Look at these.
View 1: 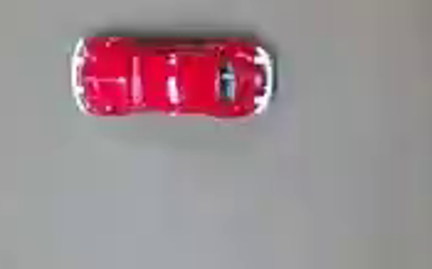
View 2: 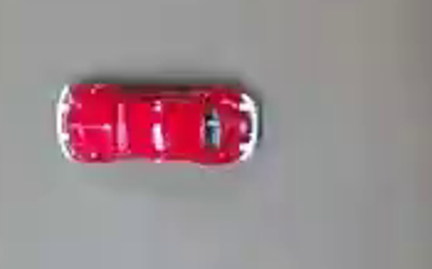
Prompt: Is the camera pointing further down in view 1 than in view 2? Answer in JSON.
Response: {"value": "yes"}

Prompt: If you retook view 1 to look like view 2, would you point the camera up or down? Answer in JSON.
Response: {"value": "up"}

